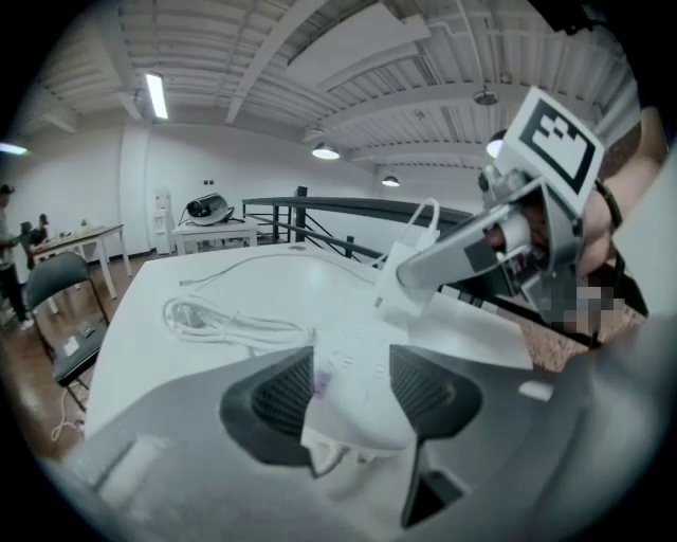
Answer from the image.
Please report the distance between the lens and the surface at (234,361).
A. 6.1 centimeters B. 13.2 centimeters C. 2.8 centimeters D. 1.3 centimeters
B

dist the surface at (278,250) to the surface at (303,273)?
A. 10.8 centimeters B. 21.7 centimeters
B

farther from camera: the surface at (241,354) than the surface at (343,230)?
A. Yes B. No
B

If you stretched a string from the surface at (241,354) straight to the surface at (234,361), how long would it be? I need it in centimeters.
1.1 centimeters

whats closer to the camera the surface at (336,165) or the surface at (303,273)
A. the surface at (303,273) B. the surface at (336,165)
A

